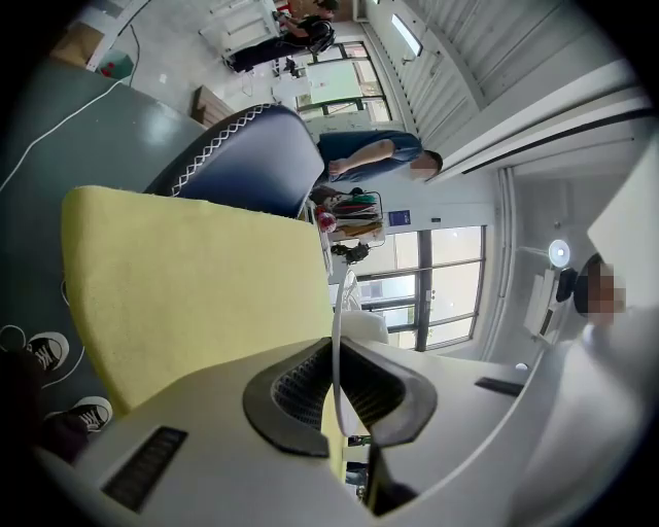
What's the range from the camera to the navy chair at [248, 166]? 16.3 centimeters.
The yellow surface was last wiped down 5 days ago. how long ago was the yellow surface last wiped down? It was last wiped down 5 days ago.
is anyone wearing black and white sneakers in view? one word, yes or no Yes
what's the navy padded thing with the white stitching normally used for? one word Sitting
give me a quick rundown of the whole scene It's a fisheye view, turned sideways, of a bright indoor workspace with white walls and large windows. A yellow surface and a navy padded piece with white stitching fill the middle, with dark gripper fingers at the bottom. Several people are around the room, and white cables run across the grey-green floor.
